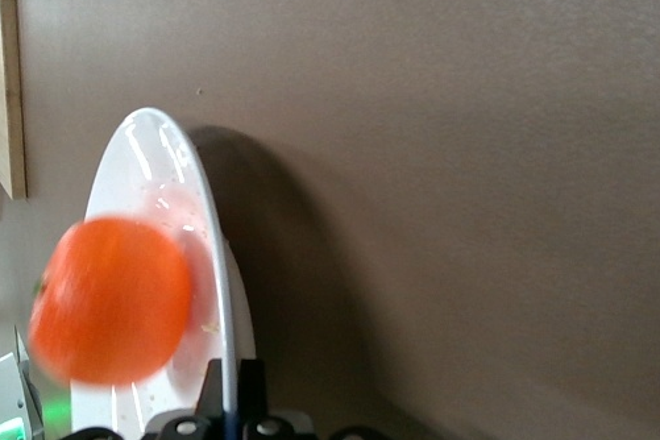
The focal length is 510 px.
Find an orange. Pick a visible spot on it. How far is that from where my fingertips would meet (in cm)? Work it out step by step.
Where the fingertips would meet: pixel (241, 391), depth ≈ 16.4 cm
Orange: pixel (115, 297), depth ≈ 18.4 cm
Forward = object depth − fingertip depth = 18.4 − 16.4 = 2.0 cm
Right of the fingertips ≈ -4.7 cm
Down from the fingertips ≈ -2.7 cm
Total distance = √(forward² + right² + down²) = √(2.0² + (-4.7)² + (-2.7)²) = 5.8 cm
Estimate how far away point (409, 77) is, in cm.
13.4
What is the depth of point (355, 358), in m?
0.161
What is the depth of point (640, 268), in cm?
9.4
